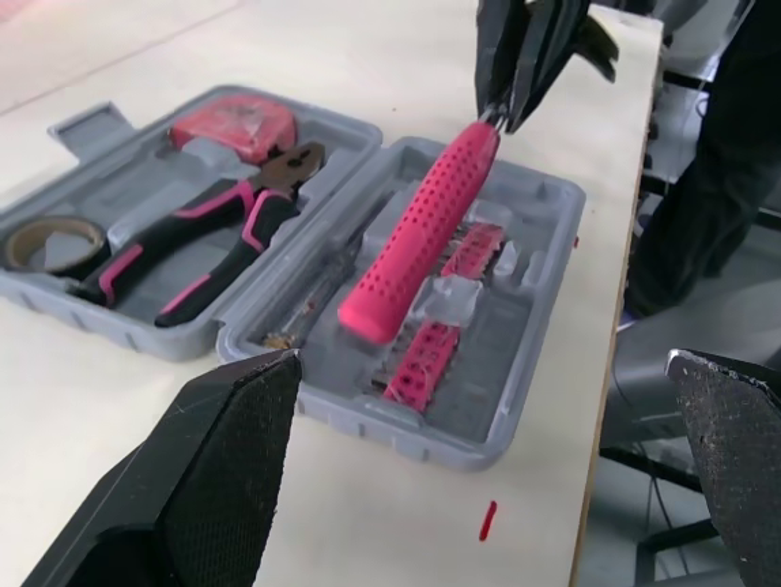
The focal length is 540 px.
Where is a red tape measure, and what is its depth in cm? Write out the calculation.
Position in the image: (231, 125)
Edges: (187, 114), (295, 138)
Span in the image = √((295 − 187)² + (138 − 114)²) = 111 px
True span ≈ 6.5 cm
Depth = focal length × true span ÷ span in the image = 540 × 6.5 ÷ 111 = 31.6 cm
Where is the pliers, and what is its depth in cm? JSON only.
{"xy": [166, 241], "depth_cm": 24.2}
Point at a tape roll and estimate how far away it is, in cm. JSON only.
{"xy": [55, 243], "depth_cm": 23.7}
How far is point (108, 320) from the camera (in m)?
0.203
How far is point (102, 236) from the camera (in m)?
0.244
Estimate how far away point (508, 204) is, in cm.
31.7
